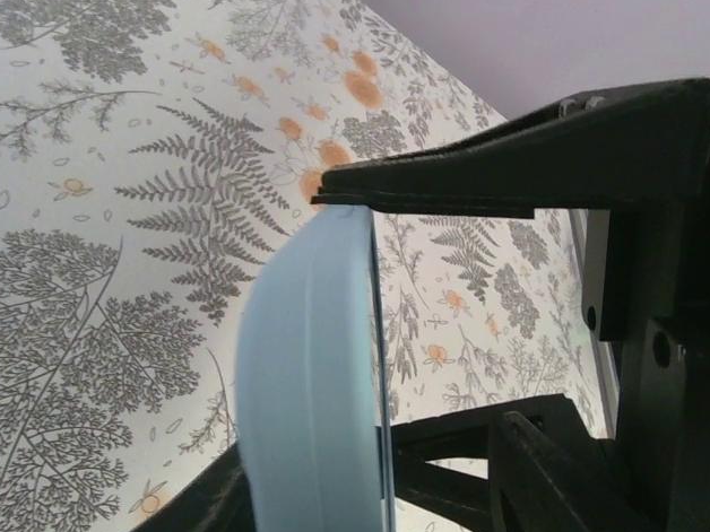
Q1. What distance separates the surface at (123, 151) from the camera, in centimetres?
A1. It's about 28.0 cm away.

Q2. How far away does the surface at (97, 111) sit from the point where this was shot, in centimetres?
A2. 28.2 cm from the camera.

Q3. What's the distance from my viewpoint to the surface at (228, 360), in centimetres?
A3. About 25.9 cm.

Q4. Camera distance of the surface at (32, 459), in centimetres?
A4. Roughly 19.5 cm.

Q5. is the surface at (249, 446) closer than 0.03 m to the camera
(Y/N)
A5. N

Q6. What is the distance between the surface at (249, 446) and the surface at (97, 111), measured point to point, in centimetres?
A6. Looks like 27.8 cm.

